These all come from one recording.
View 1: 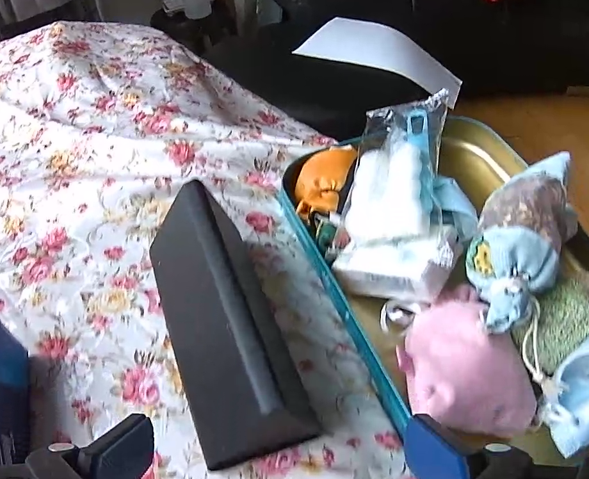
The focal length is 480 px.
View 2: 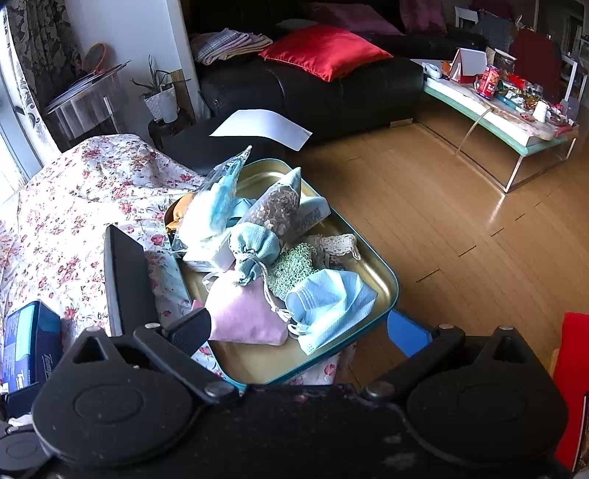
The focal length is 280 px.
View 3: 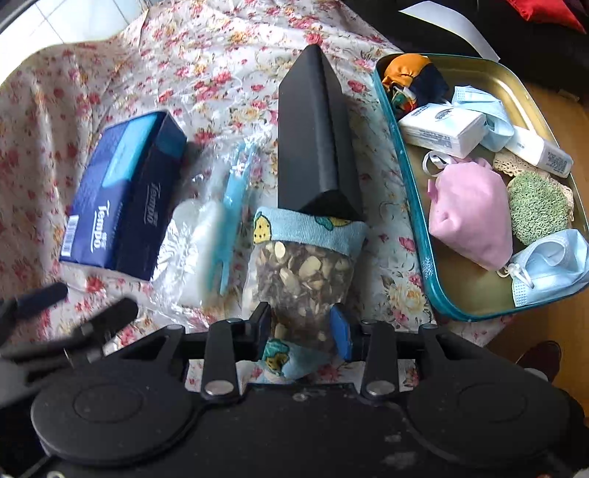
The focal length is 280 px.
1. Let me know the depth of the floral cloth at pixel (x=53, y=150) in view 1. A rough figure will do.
42cm.
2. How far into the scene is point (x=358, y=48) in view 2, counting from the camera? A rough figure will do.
85cm.
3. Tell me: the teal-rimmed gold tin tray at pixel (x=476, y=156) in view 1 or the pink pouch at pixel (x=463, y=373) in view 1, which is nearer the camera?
The pink pouch.
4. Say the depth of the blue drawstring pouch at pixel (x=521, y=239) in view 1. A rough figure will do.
22cm.
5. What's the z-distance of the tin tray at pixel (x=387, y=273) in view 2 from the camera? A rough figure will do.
27cm.
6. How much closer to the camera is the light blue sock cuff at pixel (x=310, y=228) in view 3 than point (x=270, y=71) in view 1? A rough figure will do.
50cm.
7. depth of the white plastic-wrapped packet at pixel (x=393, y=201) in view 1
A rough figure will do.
28cm.
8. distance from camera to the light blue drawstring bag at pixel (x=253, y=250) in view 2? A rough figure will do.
23cm.
